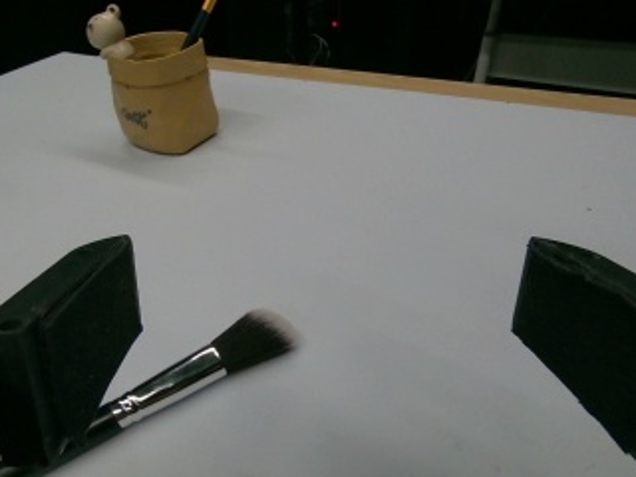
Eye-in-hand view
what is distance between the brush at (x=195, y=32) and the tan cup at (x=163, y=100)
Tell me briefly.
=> Around 5.8 centimeters.
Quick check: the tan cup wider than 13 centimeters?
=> No
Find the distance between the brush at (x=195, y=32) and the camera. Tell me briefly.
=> 32.6 centimeters from the camera.
